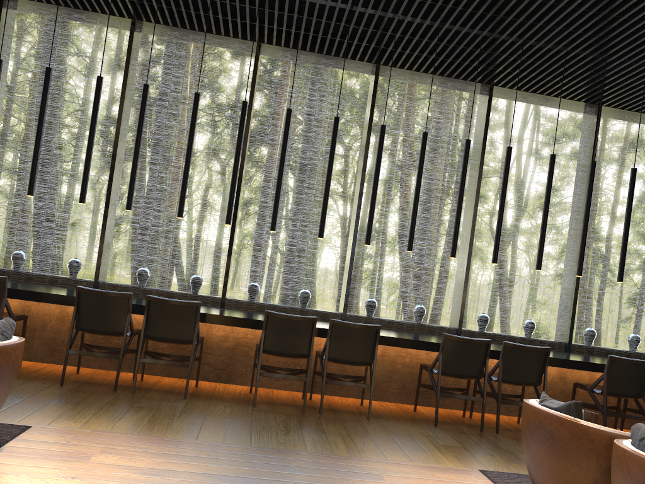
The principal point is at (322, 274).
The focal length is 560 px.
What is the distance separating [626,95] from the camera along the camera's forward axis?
6.98m

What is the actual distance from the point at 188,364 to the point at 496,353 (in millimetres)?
2981

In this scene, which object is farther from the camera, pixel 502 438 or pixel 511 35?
pixel 511 35

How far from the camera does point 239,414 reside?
14.5 ft

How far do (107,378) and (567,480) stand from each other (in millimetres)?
3906

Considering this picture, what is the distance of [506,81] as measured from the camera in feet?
23.5

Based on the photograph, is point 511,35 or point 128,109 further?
point 128,109

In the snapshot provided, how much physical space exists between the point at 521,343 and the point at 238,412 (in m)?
4.28

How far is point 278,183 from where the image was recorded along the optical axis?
18.6 ft

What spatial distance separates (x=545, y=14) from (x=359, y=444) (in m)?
4.38

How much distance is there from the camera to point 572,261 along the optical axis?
7417mm

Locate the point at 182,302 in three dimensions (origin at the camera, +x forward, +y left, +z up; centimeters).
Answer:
(472, 118, -23)

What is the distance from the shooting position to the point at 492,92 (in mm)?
7155

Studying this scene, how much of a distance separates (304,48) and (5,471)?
573 cm

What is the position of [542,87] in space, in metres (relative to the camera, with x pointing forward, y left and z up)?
(7.01, -2.77, 2.35)

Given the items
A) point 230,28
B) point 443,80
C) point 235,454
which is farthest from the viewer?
point 443,80

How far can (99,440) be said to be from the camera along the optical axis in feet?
11.0

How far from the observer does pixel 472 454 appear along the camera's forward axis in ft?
13.7

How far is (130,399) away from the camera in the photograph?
4.42 meters

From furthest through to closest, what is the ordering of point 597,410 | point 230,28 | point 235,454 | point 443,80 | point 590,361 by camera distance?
point 443,80 → point 230,28 → point 590,361 → point 597,410 → point 235,454

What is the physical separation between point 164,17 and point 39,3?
56.5 inches

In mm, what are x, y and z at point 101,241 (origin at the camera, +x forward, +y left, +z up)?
(6596, 2612, 394)

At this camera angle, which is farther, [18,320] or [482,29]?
[482,29]
